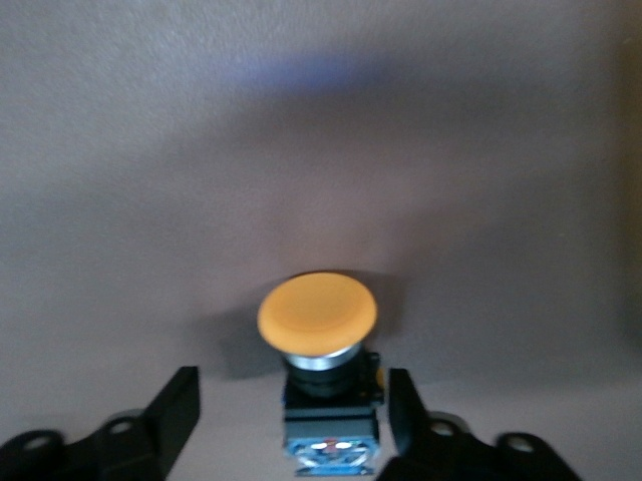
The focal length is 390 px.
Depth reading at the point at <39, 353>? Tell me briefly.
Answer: Depth: 0.166 m.
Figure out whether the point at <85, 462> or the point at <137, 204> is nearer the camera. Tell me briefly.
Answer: That's the point at <85, 462>.
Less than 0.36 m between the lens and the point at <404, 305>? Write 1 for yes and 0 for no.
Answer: 1
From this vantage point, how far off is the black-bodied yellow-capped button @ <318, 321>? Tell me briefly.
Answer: It's 0.128 m away.
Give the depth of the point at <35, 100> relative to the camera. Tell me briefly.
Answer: Depth: 0.123 m.
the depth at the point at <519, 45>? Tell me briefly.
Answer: Close to 0.111 m.
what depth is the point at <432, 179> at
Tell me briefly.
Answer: I'd estimate 0.129 m.
